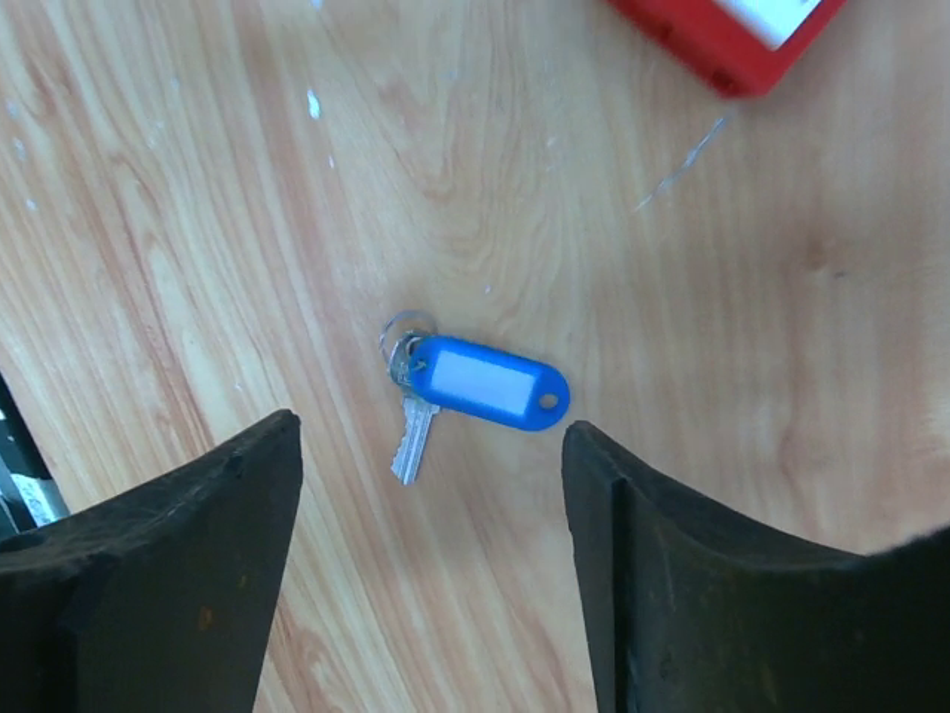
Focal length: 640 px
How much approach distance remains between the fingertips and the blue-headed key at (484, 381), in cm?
about 3.2 cm

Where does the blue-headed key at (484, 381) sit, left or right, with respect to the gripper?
right

